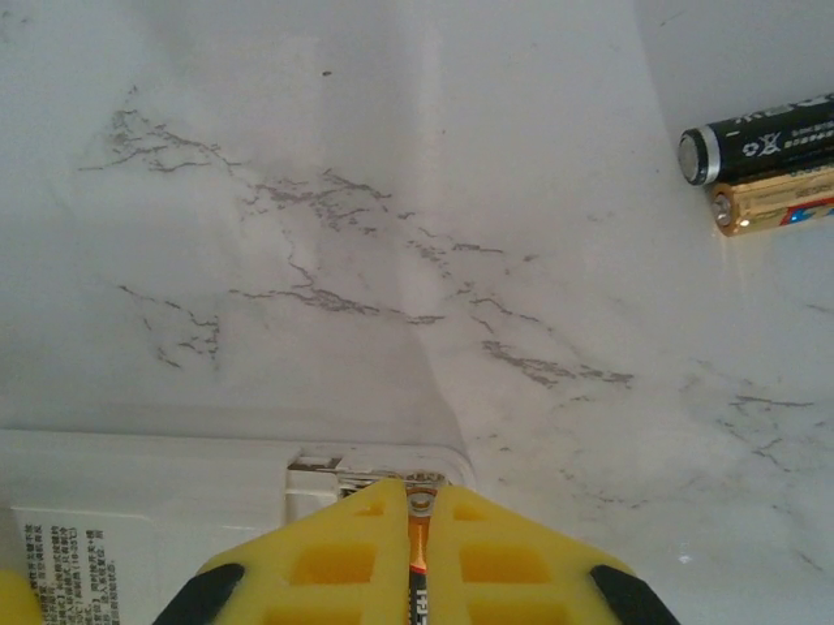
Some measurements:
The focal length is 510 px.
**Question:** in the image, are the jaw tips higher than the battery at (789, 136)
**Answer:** no

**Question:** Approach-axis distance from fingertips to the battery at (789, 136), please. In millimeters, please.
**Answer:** 20

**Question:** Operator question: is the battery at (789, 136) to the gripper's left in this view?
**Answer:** no

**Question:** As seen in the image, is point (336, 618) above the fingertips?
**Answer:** no

